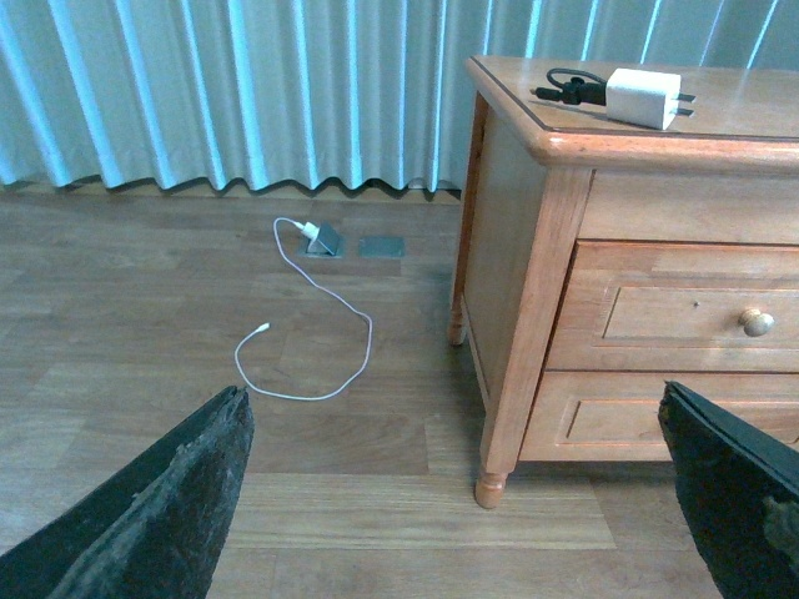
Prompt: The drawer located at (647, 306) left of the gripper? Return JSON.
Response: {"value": false}

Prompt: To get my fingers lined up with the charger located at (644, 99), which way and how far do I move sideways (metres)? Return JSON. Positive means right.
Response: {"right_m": 0.175}

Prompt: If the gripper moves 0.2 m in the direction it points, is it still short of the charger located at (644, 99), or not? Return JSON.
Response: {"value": true}

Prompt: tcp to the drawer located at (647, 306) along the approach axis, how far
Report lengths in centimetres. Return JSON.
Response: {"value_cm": 33.4}

